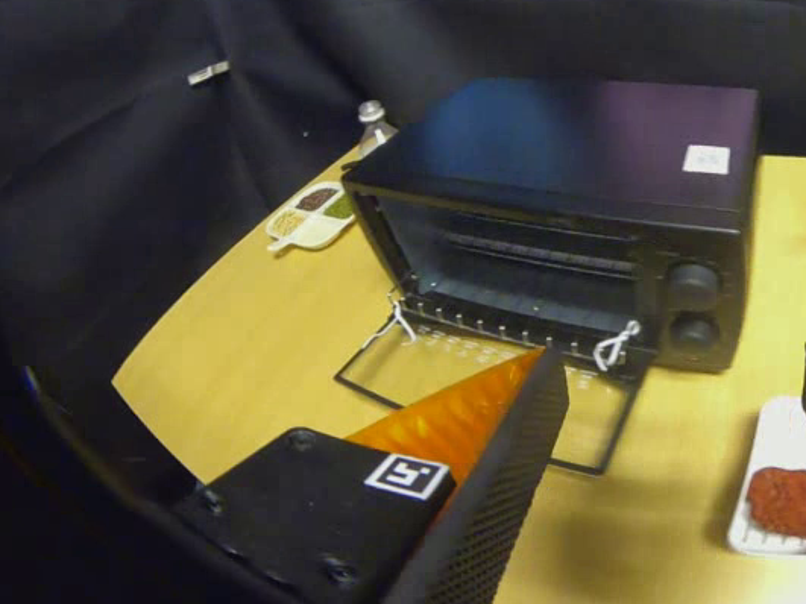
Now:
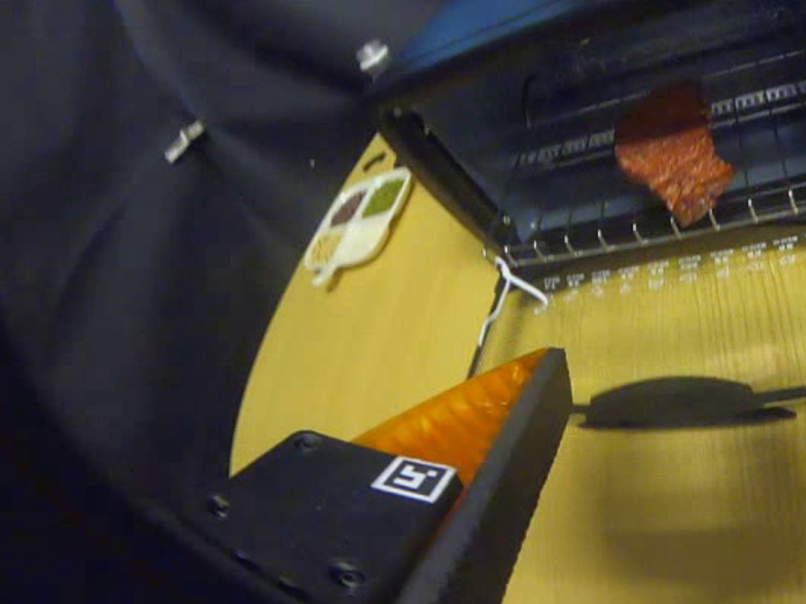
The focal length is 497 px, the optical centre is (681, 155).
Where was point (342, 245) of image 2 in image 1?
[300, 227]
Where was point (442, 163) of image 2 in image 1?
[381, 229]
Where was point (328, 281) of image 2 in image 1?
[279, 250]
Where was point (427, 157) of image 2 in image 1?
[373, 221]
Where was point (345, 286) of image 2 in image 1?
[290, 259]
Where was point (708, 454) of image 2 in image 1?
hidden
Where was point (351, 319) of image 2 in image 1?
[283, 290]
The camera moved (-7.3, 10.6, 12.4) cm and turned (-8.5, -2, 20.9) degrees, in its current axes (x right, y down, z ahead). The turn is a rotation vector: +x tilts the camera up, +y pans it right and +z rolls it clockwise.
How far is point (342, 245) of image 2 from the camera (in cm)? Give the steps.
In image 1: (300, 227)
Lens distortion: too large to triangulate
Depth: about 47.3 cm
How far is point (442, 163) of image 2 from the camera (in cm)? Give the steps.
In image 1: (381, 229)
Lens distortion: too large to triangulate
Depth: about 28.0 cm
